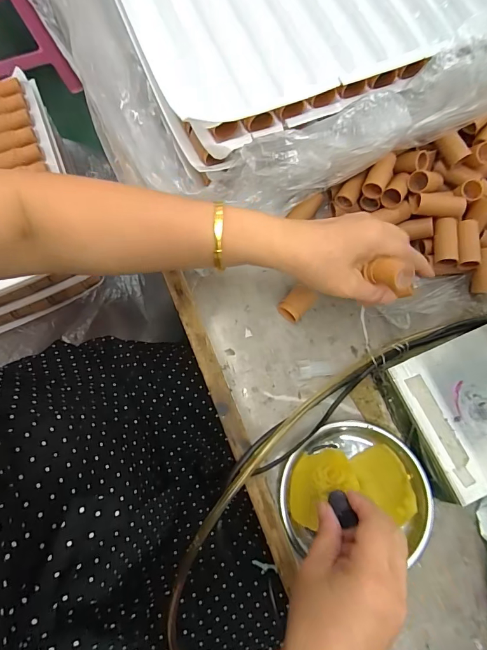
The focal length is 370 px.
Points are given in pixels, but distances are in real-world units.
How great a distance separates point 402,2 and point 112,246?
34.8 centimetres

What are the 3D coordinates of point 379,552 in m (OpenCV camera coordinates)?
(0.089, 0.148, 0.239)

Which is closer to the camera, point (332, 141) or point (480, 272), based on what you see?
point (332, 141)

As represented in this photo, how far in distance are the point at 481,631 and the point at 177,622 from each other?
10.89 inches

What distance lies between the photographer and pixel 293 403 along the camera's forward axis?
0.37 m

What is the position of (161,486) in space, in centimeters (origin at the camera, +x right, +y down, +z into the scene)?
(-8.8, 17.4, 39.4)

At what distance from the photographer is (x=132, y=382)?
432 mm

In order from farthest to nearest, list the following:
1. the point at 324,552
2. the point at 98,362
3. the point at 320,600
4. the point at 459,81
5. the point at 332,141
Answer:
the point at 98,362
the point at 459,81
the point at 332,141
the point at 324,552
the point at 320,600

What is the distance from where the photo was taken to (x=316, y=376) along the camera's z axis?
36.8 cm

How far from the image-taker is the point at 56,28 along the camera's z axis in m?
0.45

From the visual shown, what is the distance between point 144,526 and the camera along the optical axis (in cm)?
33.7

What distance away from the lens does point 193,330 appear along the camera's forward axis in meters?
0.36

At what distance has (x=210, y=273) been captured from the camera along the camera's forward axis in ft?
1.32

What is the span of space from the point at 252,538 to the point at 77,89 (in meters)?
1.49

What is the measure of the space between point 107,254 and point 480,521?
1.322 feet

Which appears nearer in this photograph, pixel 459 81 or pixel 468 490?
pixel 468 490

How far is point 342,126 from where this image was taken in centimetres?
28.6

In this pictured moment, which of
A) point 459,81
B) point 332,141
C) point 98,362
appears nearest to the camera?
point 332,141

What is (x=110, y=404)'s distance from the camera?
0.39 m

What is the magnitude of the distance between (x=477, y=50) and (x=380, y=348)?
10.56 inches

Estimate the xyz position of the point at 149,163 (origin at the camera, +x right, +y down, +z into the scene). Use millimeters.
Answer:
(-96, -166, 375)

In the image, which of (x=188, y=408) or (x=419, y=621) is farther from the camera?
(x=188, y=408)

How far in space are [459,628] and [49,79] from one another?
1676mm
